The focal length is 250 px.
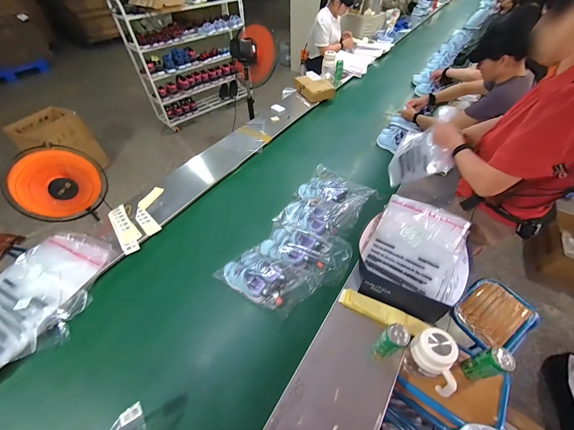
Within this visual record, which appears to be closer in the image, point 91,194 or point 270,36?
point 91,194

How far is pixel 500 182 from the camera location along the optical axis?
671 millimetres

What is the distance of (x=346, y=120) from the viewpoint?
167.9cm

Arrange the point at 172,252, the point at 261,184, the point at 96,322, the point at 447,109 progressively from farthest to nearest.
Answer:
the point at 261,184
the point at 172,252
the point at 447,109
the point at 96,322

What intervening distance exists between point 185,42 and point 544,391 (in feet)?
10.761

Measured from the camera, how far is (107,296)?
0.861 metres

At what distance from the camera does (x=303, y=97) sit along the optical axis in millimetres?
1759

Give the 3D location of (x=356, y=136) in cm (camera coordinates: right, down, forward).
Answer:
(44.2, -49.5, 155.6)

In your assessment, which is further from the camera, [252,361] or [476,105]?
[476,105]

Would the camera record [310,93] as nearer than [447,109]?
No

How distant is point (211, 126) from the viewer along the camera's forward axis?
2.597 metres

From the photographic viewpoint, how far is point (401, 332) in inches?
24.58

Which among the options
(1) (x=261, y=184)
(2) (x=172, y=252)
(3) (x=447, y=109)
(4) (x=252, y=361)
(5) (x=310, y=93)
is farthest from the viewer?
(5) (x=310, y=93)

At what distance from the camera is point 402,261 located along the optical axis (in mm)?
853

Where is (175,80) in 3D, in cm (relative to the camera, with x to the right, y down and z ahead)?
(-104.3, -125.8, 229.3)

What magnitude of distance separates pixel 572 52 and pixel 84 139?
2688mm

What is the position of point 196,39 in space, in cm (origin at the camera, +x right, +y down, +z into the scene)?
(-81.8, -157.9, 221.3)

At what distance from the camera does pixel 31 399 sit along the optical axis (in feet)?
2.200

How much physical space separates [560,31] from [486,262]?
1.396 m

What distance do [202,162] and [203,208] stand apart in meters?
0.254

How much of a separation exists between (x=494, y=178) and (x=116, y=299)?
1.244 meters

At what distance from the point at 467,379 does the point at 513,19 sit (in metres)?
1.250

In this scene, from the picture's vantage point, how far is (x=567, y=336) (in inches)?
47.86
